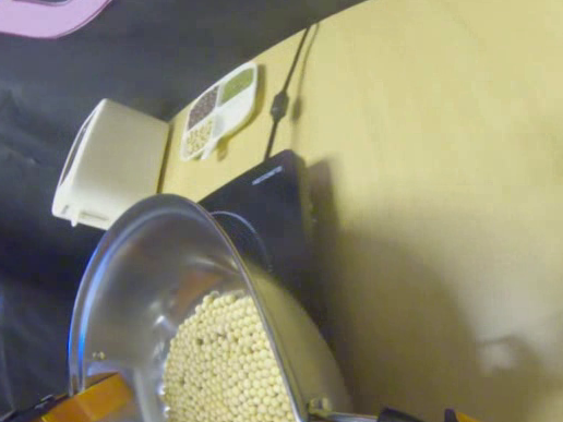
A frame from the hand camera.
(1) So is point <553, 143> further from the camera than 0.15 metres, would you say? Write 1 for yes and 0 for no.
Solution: 1
